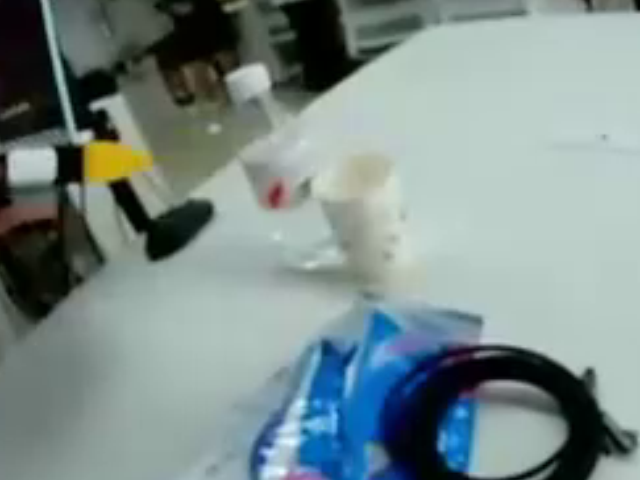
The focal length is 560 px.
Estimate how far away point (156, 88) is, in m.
4.25
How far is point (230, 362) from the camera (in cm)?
41.9
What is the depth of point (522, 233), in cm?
42.6
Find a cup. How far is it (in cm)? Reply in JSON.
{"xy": [362, 201], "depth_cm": 39.1}
